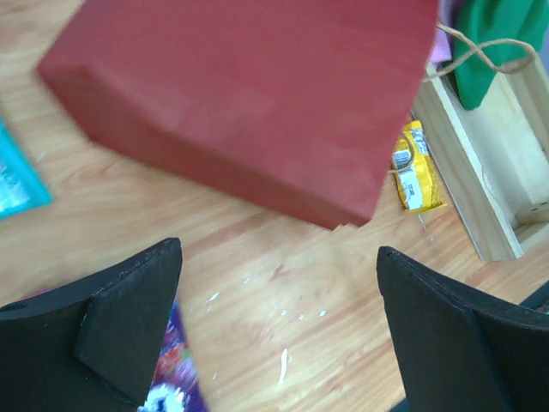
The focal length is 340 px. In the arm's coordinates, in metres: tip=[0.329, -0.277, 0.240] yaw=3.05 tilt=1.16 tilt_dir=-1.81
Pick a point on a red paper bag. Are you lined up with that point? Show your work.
Red paper bag: pixel (275, 102)
Spot straight below the gripper: (215, 277)
Offset right in the image ≈ 0.017 m
Offset up in the image ≈ 0.121 m
Image right, in the arm's axes = (cos(yaw), sin(yaw)) = (cos(3.05), sin(3.05)) = (-0.996, 0.091)
Image up, in the arm's axes = (-sin(yaw), cos(yaw)) = (-0.091, -0.996)
Move = offset right × image right + offset up × image up = 0.017 × (-0.996, 0.091) + 0.121 × (-0.091, -0.996) = (-0.028, -0.119) m
Target = tip + move = (0.329, -0.277) + (-0.028, -0.119) = (0.301, -0.396) m
Length of the move = √((-0.028)² + (-0.119)²) = 0.122 m
Lined up (within 0.02 m)? 0.122 ≥ 0.02, so no
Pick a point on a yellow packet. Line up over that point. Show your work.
Yellow packet: pixel (418, 184)
Spot straight below the gripper: (215, 277)
Offset right in the image ≈ 0.250 m
Offset up in the image ≈ 0.125 m
Image right, in the arm's axes = (cos(yaw), sin(yaw)) = (cos(3.05), sin(3.05)) = (-0.996, 0.091)
Image up, in the arm's axes = (-sin(yaw), cos(yaw)) = (-0.091, -0.996)
Move = offset right × image right + offset up × image up = 0.250 × (-0.996, 0.091) + 0.125 × (-0.091, -0.996) = (-0.260, -0.102) m
Target = tip + move = (0.329, -0.277) + (-0.260, -0.102) = (0.069, -0.379) m
Length of the move = √((-0.260)² + (-0.102)²) = 0.279 m
Lined up before the move (within 0.02 m)? 0.279 ≥ 0.02, so no
